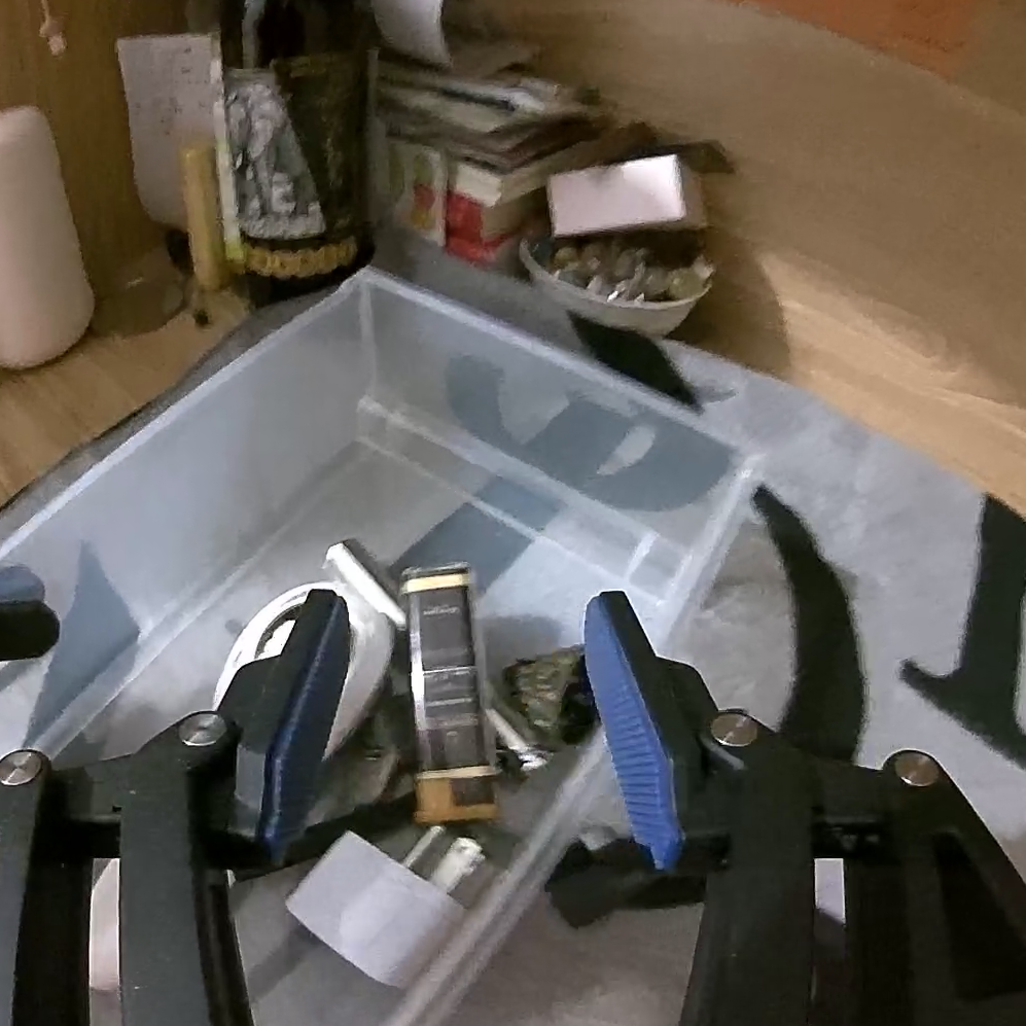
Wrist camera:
Input: Looking at the picture, what's the actual width of the black-and-gold lighter located at (447, 690)?
Output: 21 millimetres
Input: Report the depth value at the white plug adapter located at (378, 906).
Output: 124 millimetres
Input: the dark patterned clip located at (547, 690) or the wine bottle located at (290, 82) nearer to camera
Output: The dark patterned clip
